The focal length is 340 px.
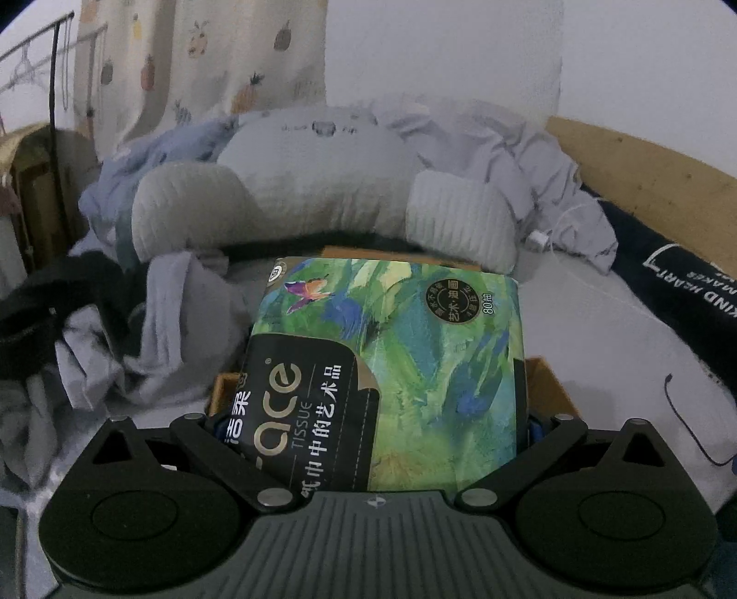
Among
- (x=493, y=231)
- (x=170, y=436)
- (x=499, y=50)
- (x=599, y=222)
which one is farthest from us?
(x=499, y=50)

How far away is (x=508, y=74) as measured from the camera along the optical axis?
3.562 ft

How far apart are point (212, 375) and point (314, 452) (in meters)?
0.33

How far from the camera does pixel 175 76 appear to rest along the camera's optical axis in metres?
0.85

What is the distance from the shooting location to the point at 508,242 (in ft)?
1.96

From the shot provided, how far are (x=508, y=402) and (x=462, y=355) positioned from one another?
19mm

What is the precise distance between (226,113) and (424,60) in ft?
2.48

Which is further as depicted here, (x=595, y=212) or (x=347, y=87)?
(x=347, y=87)

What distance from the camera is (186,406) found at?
0.34 meters

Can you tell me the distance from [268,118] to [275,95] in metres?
0.55

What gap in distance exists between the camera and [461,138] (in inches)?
33.58

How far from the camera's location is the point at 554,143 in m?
1.06

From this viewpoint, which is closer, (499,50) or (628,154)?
(628,154)

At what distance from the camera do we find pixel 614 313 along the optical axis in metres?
0.58

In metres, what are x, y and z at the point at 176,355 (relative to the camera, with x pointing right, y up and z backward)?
(-0.211, -0.041, -0.309)

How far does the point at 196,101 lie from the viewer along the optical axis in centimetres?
94.0

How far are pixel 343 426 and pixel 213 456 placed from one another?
0.116 feet

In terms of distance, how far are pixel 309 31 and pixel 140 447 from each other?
135.2 centimetres

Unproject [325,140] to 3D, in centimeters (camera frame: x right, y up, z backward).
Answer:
(-10.5, 33.4, -59.2)

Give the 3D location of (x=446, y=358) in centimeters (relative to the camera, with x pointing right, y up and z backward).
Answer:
(1.8, -1.2, -9.4)

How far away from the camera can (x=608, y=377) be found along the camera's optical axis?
43.1 cm

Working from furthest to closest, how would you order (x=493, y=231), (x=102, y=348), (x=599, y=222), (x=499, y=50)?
(x=499, y=50) → (x=599, y=222) → (x=493, y=231) → (x=102, y=348)

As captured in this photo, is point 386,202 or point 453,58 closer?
point 386,202
